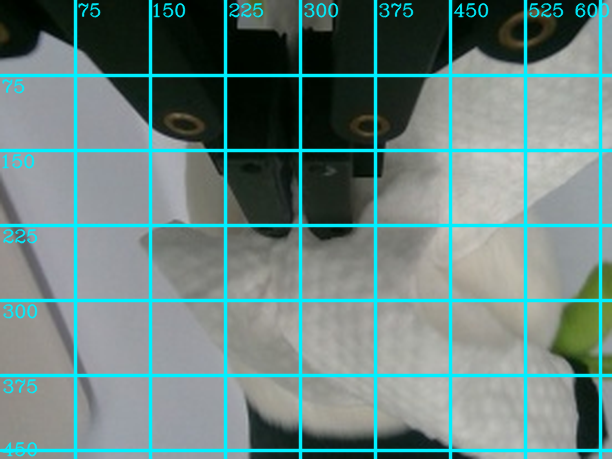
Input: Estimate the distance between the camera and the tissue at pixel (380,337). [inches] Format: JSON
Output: {"estimate_in": 3.6}
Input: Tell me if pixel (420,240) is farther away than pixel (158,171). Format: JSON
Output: {"estimate": false}
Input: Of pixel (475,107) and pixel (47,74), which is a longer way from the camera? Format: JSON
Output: {"estimate": "pixel (47,74)"}
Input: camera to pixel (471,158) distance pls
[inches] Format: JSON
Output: {"estimate_in": 4.0}
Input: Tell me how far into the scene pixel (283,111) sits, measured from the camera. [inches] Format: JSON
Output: {"estimate_in": 3.1}
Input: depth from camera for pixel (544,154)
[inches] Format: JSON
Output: {"estimate_in": 4.0}
